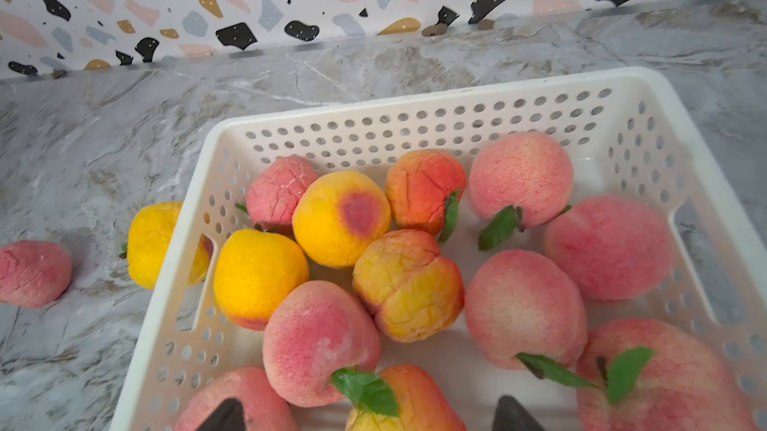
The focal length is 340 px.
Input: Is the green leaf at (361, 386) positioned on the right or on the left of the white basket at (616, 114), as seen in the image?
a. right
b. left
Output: b. left
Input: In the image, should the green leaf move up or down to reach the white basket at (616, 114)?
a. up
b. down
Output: a. up
